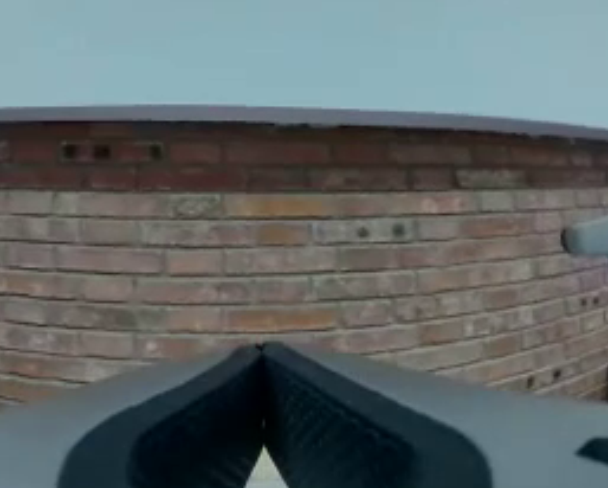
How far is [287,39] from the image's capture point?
60.2 centimetres

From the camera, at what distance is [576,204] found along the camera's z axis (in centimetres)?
94.2

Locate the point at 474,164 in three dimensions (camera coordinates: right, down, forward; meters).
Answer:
(0.431, -0.187, 0.857)

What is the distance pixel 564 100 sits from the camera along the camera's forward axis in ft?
2.502

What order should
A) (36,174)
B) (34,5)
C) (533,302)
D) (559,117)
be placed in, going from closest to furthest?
(34,5), (36,174), (559,117), (533,302)

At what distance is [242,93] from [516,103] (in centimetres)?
61.3

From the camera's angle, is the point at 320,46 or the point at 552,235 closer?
the point at 320,46

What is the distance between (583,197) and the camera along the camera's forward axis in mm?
949

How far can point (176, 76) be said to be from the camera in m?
0.559

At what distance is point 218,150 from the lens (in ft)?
2.362

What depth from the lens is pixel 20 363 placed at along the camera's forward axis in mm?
629

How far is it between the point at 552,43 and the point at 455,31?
1.074 ft

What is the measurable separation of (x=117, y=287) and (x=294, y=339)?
0.382m

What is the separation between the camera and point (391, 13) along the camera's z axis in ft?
2.133

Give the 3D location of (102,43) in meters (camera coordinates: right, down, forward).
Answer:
(-0.367, -0.362, 0.525)

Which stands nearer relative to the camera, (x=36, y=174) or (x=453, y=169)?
(x=36, y=174)

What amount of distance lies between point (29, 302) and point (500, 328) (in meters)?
1.092

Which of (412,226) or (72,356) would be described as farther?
(412,226)

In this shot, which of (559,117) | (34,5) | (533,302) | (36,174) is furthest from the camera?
(533,302)

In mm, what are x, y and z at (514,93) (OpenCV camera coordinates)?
(489, -321, 722)

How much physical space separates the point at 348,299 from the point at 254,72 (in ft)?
1.656

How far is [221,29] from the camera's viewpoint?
1.881 feet

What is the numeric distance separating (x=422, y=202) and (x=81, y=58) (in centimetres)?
78.5
